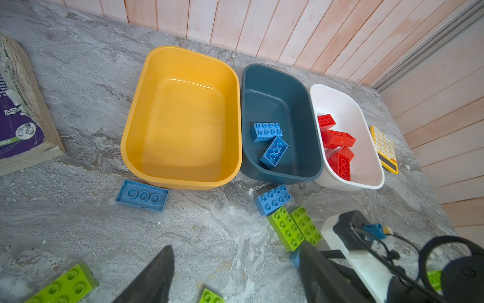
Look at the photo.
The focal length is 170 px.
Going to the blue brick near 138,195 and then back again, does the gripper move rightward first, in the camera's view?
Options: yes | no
no
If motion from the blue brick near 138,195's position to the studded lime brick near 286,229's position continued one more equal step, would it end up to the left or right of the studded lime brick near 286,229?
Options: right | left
right
